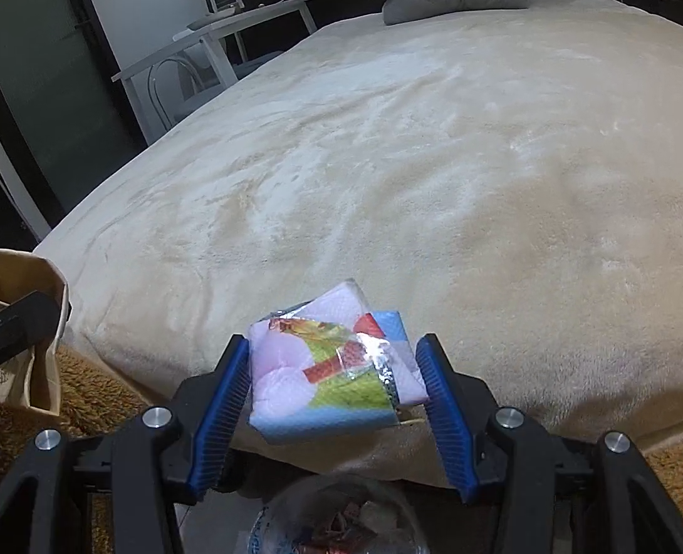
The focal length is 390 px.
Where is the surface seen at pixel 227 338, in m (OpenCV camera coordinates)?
(-0.091, 0.050, 0.295)

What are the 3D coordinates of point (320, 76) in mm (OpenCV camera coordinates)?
(-46, -461, 799)

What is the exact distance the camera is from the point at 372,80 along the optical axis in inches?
24.75

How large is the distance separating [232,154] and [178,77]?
1.48 metres

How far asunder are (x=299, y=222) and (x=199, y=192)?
0.18 meters

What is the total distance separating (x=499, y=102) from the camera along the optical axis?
411mm

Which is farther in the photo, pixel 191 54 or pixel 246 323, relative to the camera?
pixel 191 54

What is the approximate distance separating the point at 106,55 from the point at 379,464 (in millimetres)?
1918

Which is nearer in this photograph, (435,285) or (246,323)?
(435,285)

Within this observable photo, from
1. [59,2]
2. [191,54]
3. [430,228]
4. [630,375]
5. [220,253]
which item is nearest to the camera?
[630,375]

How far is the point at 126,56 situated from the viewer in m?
1.43

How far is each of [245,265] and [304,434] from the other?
10.29 inches

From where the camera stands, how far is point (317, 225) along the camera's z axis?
0.34 m

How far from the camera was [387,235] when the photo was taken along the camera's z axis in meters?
0.30

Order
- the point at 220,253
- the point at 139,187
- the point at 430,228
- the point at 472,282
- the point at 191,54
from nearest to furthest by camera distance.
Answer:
the point at 472,282 → the point at 430,228 → the point at 220,253 → the point at 139,187 → the point at 191,54

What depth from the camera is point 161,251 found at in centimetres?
38.4

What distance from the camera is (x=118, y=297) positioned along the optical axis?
1.207 feet

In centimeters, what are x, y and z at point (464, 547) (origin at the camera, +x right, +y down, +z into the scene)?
(19.4, 42.9, 47.3)

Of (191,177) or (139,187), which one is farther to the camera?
(139,187)

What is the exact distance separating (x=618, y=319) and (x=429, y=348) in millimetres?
172

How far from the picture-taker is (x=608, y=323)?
19.7 cm

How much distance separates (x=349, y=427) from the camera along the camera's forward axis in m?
0.09

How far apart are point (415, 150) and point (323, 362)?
1.059 ft
